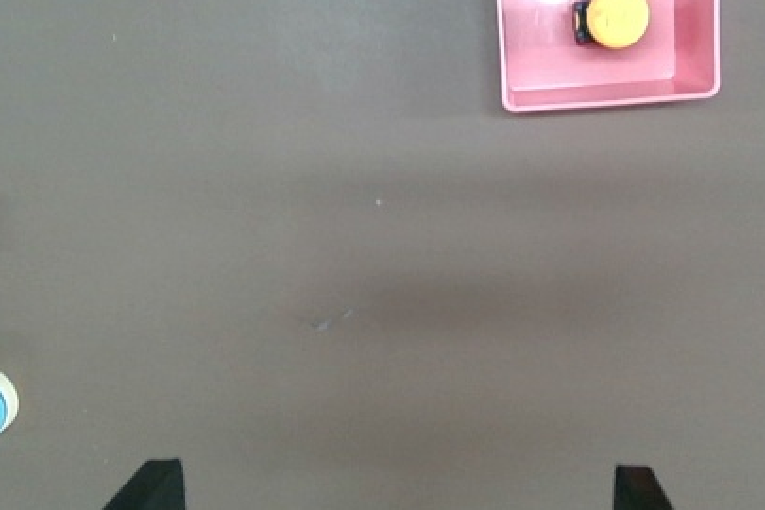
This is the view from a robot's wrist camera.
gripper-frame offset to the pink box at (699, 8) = Right: 0.182 meters, up: 0.163 meters, forward: 0.353 meters
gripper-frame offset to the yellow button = Right: 0.116 meters, up: 0.152 meters, forward: 0.316 meters
